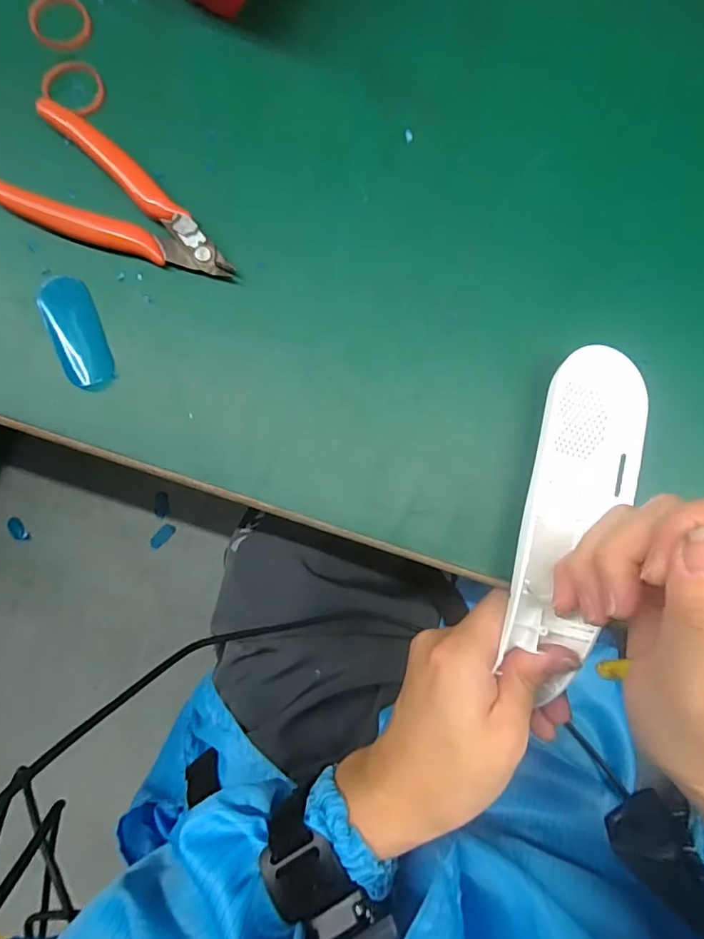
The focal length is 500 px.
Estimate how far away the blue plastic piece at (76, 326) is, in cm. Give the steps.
Edges: (54, 277), (100, 390)
Real span ≈ 6.1 cm
Span in the image = sqrt((100 - 54)^2 + (390 - 277)^2) = 122 px
Depth = focal length * real span / span in the image = 500 * 6.1 / 122 = 25.0 cm
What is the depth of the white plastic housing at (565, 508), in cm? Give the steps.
Edges: (598, 344), (536, 652)
Real span ≈ 15.5 cm
Span in the image = sqrt((598 - 536)^2 + (652 - 344)^2) = 314 px
Depth = focal length * real span / span in the image = 500 * 15.5 / 314 = 24.7 cm
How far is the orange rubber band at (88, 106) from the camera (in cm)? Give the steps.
Edges: (46, 71), (105, 100)
Real span ≈ 3.4 cm
Span in the image = sqrt((105 - 46)^2 + (100 - 71)^2) = 66 px
Depth = focal length * real span / span in the image = 500 * 3.4 / 66 = 25.8 cm
